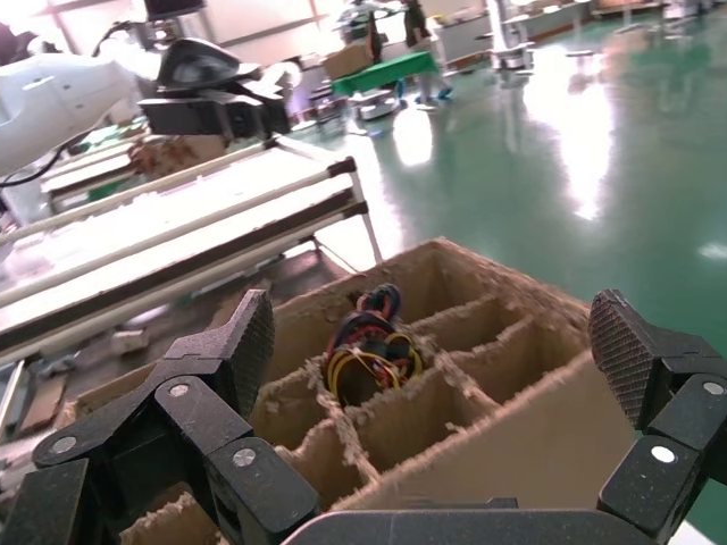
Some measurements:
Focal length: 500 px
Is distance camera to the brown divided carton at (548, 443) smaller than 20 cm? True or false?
False

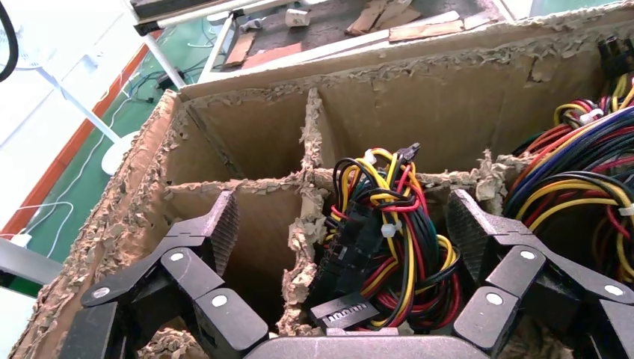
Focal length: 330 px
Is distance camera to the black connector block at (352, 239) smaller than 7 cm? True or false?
False

